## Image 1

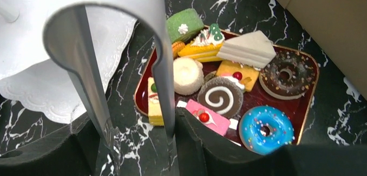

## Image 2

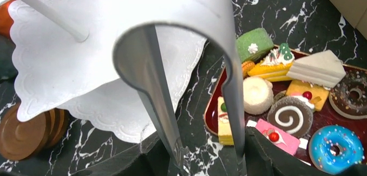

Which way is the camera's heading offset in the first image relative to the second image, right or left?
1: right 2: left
1: right
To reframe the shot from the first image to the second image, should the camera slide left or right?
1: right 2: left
2: left
